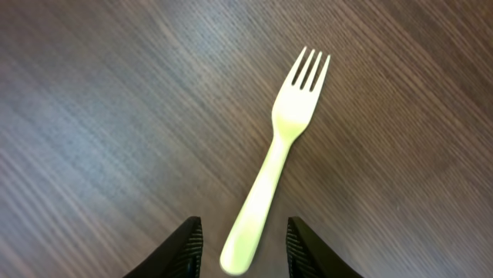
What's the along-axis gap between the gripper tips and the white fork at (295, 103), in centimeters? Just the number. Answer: 8.5
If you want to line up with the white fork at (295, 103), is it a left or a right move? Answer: right
